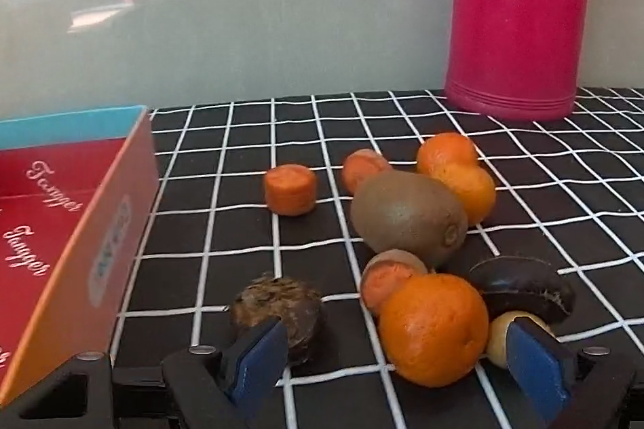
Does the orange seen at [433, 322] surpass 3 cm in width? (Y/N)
Y.
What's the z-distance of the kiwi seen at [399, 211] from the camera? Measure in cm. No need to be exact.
23 cm.
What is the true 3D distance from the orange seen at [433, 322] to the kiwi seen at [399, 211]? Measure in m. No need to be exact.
0.07 m.
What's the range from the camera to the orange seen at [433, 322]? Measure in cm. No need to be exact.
17 cm.
